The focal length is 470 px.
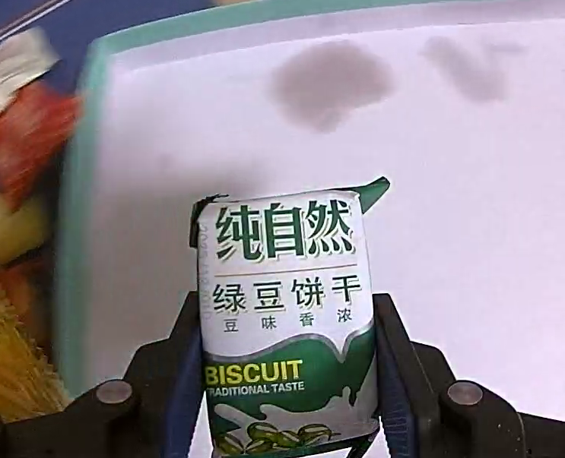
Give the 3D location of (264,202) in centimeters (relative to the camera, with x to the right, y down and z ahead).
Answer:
(-0.4, -0.6, 11.0)

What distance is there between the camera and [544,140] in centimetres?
18.6

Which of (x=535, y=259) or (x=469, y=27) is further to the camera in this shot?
(x=469, y=27)

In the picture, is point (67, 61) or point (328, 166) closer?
point (328, 166)

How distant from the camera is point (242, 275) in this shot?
0.106 meters

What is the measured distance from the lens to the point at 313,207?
0.360 feet

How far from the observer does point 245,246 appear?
0.108 meters

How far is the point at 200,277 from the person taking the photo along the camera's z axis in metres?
0.106

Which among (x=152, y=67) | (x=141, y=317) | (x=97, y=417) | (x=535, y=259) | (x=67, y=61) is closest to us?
(x=97, y=417)

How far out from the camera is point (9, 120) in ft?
0.732

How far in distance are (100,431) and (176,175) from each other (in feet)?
0.519

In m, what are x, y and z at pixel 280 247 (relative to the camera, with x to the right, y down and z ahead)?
(-0.001, 0.004, 0.107)

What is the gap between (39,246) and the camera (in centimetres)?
21.6

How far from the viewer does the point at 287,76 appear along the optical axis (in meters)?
0.215

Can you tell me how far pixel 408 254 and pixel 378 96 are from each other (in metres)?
0.074

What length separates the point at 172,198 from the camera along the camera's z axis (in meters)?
0.211

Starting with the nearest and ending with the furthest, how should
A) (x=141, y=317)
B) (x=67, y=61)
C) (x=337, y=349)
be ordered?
(x=337, y=349) < (x=141, y=317) < (x=67, y=61)

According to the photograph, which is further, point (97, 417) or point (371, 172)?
point (371, 172)

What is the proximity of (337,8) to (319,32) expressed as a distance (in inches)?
0.67

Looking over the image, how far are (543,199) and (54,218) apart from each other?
23.4 centimetres

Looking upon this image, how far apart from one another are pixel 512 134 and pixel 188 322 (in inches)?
6.46

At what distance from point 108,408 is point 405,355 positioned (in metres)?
0.058

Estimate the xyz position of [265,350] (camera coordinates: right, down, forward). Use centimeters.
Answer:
(-0.4, 2.7, 10.0)
